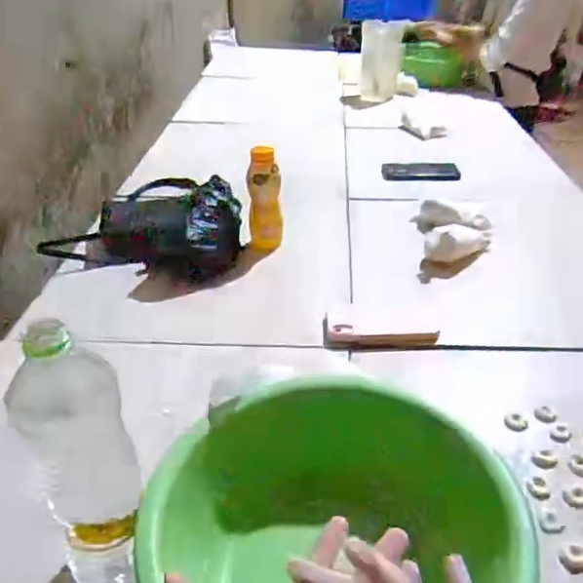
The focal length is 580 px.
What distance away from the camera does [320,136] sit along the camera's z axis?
59.06 inches

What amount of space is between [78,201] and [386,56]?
1.06 meters

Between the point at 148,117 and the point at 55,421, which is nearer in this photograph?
the point at 55,421

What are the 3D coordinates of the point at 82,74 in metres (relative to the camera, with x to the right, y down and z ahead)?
(-0.645, -0.669, 1.775)

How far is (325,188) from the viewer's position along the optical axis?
1238 millimetres

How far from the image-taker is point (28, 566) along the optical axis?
503 mm

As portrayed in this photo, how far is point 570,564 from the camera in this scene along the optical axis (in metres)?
0.51

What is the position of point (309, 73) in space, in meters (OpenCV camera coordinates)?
(0.064, -0.773, 2.040)

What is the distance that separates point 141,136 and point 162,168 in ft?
3.02

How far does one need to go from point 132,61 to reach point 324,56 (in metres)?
0.75

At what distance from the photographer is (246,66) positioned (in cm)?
211.7

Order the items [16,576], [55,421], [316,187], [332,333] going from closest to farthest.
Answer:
[55,421] → [16,576] → [332,333] → [316,187]

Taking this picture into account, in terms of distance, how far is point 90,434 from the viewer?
0.46 metres

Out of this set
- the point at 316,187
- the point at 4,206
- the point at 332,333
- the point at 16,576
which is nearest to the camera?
the point at 16,576

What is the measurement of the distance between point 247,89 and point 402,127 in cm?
55.6

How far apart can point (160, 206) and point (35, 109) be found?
0.94 metres

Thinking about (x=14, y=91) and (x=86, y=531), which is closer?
(x=86, y=531)

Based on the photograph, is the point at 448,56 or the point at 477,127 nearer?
the point at 477,127

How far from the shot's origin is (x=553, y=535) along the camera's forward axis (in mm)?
527

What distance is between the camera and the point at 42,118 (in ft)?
5.43

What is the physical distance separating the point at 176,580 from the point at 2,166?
1.56 meters

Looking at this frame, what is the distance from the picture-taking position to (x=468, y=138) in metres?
1.53

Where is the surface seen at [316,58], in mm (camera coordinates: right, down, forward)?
(97, -904, 2238)
